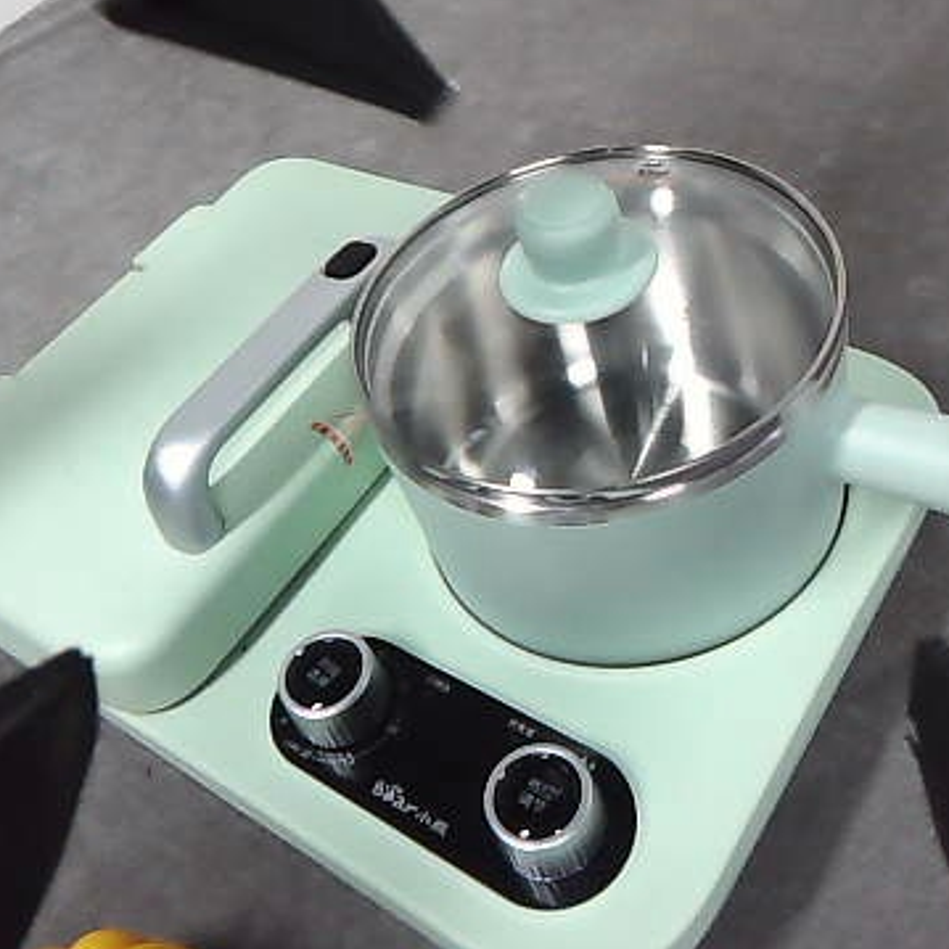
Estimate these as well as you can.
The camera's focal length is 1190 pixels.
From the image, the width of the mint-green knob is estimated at 4.2 centimeters.
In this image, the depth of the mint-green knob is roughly 35.2 centimeters.
